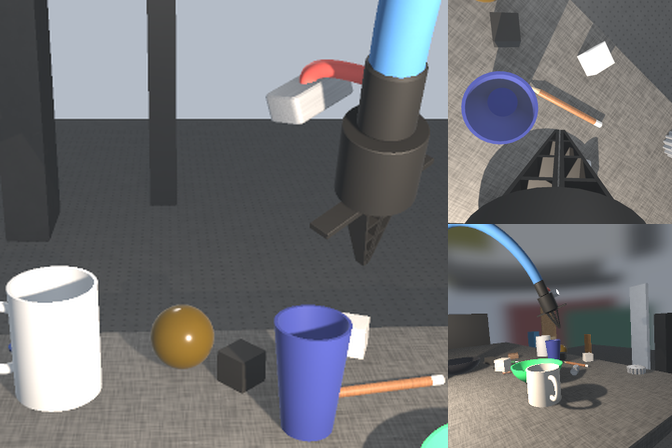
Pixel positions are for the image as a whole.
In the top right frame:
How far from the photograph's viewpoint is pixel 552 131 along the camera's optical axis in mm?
309

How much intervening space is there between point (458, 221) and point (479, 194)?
4.8 cm

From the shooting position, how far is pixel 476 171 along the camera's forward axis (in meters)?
0.283

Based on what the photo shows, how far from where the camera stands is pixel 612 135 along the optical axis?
34.1cm

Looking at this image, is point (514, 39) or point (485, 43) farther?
point (485, 43)

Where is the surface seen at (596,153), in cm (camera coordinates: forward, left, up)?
(33.6, -6.4, -7.3)

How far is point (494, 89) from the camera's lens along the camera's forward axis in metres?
0.266

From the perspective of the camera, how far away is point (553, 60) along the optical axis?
0.297m

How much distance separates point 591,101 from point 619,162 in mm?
128

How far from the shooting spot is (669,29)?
1.251 m

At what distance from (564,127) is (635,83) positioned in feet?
0.501

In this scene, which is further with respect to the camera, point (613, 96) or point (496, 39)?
point (613, 96)

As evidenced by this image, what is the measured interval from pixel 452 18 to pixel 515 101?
0.136 meters

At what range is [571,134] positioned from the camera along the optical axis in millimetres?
319

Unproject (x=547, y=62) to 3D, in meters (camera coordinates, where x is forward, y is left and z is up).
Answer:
(0.295, 0.019, 0.076)

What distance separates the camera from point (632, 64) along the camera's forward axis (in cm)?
33.7

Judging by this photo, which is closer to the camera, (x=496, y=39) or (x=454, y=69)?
(x=496, y=39)
